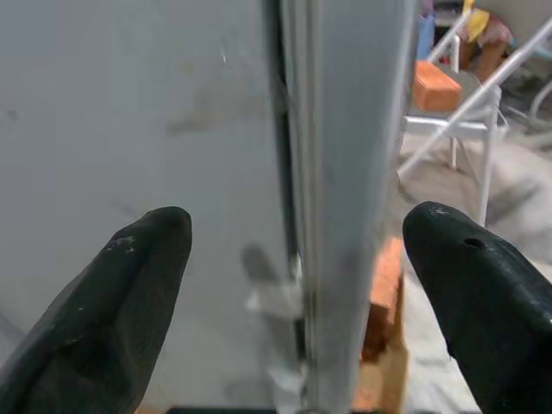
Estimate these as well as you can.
> What is the depth value of the point at (x=450, y=399)? Use centimeters. No need to be exact.
78 centimeters
> what depth is the fridge door at (x=353, y=129) at
Use centimeters. No need to be exact.
13 centimeters
> The point at (x=351, y=300) is it farther from camera than the point at (x=398, y=74)?
yes
> From where this photo was taken, how far away is the point at (x=178, y=46)? Use centimeters. No need to be exact.
12 centimeters
> Taking depth into account, what's the distance between the point at (x=459, y=124) and the fridge door at (x=353, y=129)? Use centimeters. No need to be exact.
89 centimeters
> From this vantage point, how far off is the point at (x=415, y=257)? Use centimeters. No need to be exact.
10 centimeters
> How far back from the lens is the point at (x=459, y=124)? Use centimeters. No need to be exact.
88 centimeters
> Depth to the point at (x=364, y=266), please. Use centimeters. No need to be exact.
18 centimeters
